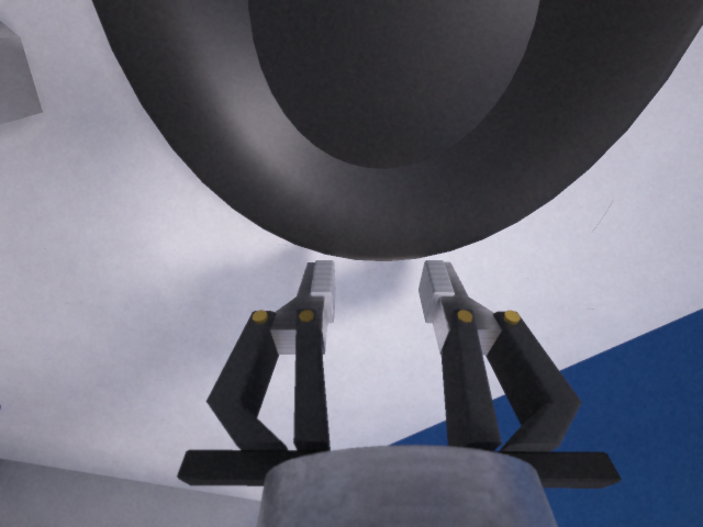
Prompt: At what distance from the camera does the plate at (394, 107) appear? Reply in plain English.
Response: 0.094 m from the camera.

Prompt: Of point (620, 419) and point (152, 169), which sits deeper in the scene? Reply in plain English.
Response: Point (620, 419) is the farther one.

Prompt: Guess how far point (555, 66) is from the lens. Reply in plain English.
Response: It's roughly 0.083 m from the lens.

Prompt: Going by depth from the camera, is point (481, 166) the nearer one relative to point (422, 363)?
Response: yes

Prompt: Give me the depth of point (196, 155). Reply in plain English.
Response: 0.090 m.

Prompt: Can you tell how far point (75, 147) is from the camera? Reply in plain English.
Response: Point (75, 147) sits about 0.109 m away.

Prompt: How far off is point (422, 363) from point (75, 147)? Reply in plain English.
Response: ~0.214 m

